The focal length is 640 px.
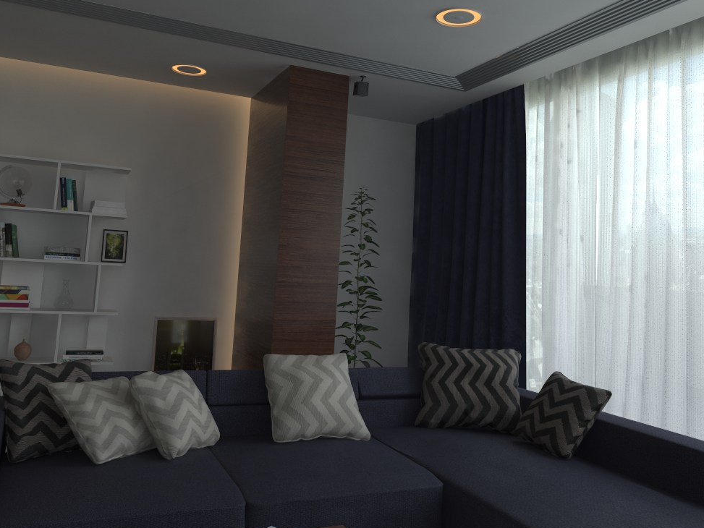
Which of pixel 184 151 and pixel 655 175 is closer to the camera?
pixel 655 175

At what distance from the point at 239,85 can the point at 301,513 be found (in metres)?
3.50

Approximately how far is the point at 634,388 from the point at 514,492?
5.09ft

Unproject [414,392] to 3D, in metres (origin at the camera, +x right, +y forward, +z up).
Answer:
(0.35, 3.67, -0.72)

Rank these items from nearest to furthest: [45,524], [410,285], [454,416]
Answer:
[45,524] → [454,416] → [410,285]

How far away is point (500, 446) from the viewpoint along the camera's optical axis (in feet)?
10.4

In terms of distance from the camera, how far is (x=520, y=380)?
14.9ft

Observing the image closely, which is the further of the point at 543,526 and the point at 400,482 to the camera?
the point at 400,482

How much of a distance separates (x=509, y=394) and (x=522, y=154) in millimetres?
1873

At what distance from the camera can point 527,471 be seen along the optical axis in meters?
2.77

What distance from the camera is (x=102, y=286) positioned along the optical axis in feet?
16.4

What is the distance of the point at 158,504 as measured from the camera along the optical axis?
2.29 meters

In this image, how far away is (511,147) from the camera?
4.70 m

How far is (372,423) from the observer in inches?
139

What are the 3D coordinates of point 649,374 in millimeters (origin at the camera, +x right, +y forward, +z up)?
(1648, 3603, -607)

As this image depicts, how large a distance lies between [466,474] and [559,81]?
113 inches

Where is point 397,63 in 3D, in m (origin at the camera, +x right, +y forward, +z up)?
(0.31, 4.22, 1.36)

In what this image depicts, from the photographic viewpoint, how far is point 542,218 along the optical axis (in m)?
4.49

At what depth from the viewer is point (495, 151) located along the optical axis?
190 inches

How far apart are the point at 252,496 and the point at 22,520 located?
755mm

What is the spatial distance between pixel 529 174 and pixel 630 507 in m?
2.64

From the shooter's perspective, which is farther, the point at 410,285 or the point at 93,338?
the point at 410,285

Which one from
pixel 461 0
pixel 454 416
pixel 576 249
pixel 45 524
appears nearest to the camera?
pixel 45 524
